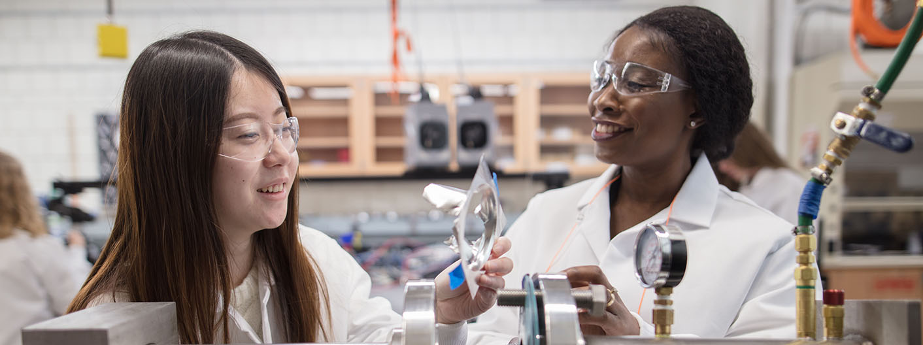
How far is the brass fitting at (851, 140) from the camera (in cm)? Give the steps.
Endpoints: (868, 98), (812, 178)
Physical size ≈ 11.7 cm
Apparent size = √((868 − 812)² + (178 − 98)²) = 98 px
Focal length ≈ 520 px
Depth = focal length × physical size ÷ apparent size = 520 × 11.7 ÷ 98 = 62.1 cm
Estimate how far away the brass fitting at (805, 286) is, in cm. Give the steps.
Endpoints: (805, 233), (805, 339)
Physical size ≈ 12.4 cm
Apparent size = 339 − 233 = 106 px
Depth = focal length × physical size ÷ apparent size = 520 × 12.4 ÷ 106 = 60.8 cm
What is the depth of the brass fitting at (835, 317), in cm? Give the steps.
Endpoints: (833, 289), (833, 340)
Physical size ≈ 5.7 cm
Apparent size = 340 − 289 = 51 px
Depth = focal length × physical size ÷ apparent size = 520 × 5.7 ÷ 51 = 58.1 cm
